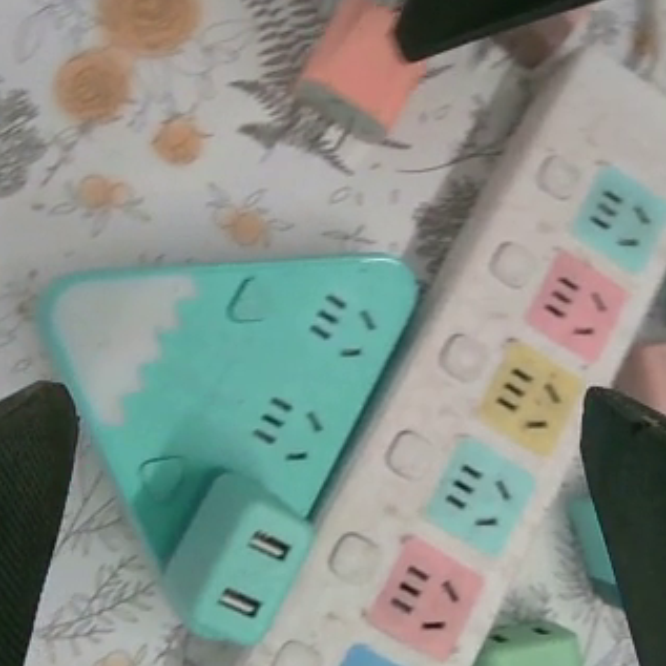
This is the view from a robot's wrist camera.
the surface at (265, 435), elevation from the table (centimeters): 3.6
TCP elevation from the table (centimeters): 17.7
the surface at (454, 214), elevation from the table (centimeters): 0.0
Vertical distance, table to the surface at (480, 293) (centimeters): 3.1
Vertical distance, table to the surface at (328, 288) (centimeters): 3.6
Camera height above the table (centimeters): 32.3
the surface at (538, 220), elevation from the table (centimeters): 3.1
